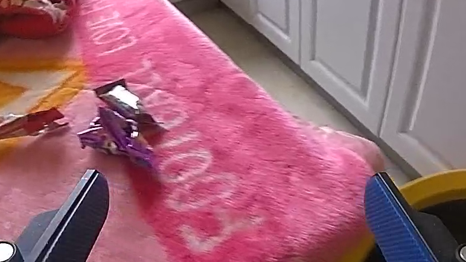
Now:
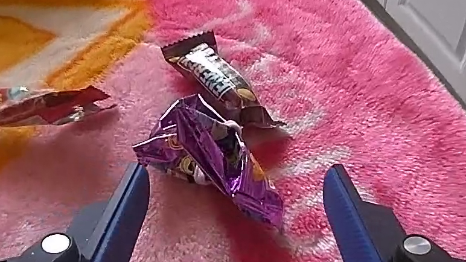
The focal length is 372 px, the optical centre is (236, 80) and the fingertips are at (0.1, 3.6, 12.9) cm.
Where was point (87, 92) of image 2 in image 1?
[52, 112]
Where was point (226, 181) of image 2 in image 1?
[127, 146]
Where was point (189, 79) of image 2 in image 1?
[110, 105]
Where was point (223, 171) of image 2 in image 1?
[125, 141]
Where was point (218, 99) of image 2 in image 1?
[125, 112]
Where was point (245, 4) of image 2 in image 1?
[147, 62]
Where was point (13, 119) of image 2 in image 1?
[6, 131]
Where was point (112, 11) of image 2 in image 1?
[63, 73]
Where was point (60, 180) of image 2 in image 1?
[36, 164]
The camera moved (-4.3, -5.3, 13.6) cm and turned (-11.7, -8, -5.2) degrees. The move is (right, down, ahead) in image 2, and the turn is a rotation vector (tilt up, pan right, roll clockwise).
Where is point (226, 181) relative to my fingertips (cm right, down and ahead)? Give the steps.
Match in image 1: (127, 146)
Lens distortion: small
Without the rotation = (127, 146) rotated by (11.7, 8, 5.2) degrees = (181, 61)
Disparity in y = 61 - 181 = -120 px
Pixels from centre = 61 - 80 = -19 px
Depth = (focal length * move down - pixels from centre * move ahead) / disparity = (372 * (-5.3) - (-19) * 13.6) / (-120) = (-1971.6 - (-258.4)) / (-120) = -1713.2 / (-120) = 14.3 cm
Right of the camera = (x - centre x) * depth / focal length = (226 - 236) * 14.3 / 372 = -0.4 cm
Down from the camera = (y - centre y) * depth / focal length = (181 - 80) * 14.3 / 372 = 3.9 cm
Offset = (right, down, depth) - fingertips = (-0.4, 3.9, 14.3) - (0.1, 3.6, 12.9) = (-0.5, 0.3, 1.4) cm
Between the fingers? maybe
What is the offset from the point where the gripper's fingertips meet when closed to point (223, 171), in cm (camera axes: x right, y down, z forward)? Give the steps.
Match in image 1: (125, 141)
Lens distortion: small
Without the rotation = (125, 141) rotated by (11.7, 8, 5.2) degrees = (179, 56)
Disparity in y = 56 - 171 = -115 px
Pixels from centre = 56 - 80 = -24 px
Depth = (focal length * move down - pixels from centre * move ahead) / disparity = (372 * (-5.3) - (-24) * 13.6) / (-115) = (-1971.6 - (-326.4)) / (-115) = -1645.2 / (-115) = 14.3 cm
Right of the camera = (x - centre x) * depth / focal length = (223 - 236) * 14.3 / 372 = -0.5 cm
Down from the camera = (y - centre y) * depth / focal length = (171 - 80) * 14.3 / 372 = 3.5 cm
Offset = (right, down, depth) - fingertips = (-0.5, 3.5, 14.3) - (0.1, 3.6, 12.9) = (-0.6, -0.1, 1.4) cm
Between the fingers? maybe
